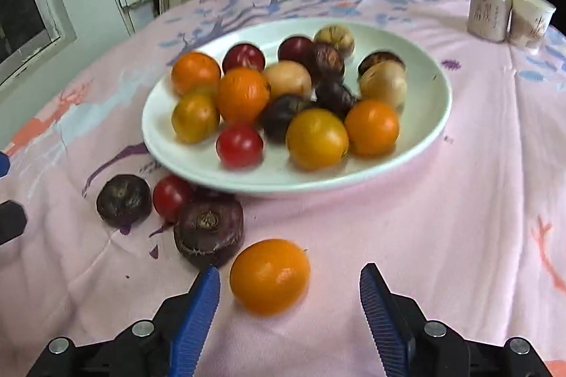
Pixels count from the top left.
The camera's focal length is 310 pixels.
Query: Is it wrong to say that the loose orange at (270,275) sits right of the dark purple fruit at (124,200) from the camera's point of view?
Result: no
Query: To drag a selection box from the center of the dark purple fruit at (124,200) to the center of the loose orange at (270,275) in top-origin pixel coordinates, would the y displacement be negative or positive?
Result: positive
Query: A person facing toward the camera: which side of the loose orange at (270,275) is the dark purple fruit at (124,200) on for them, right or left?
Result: right
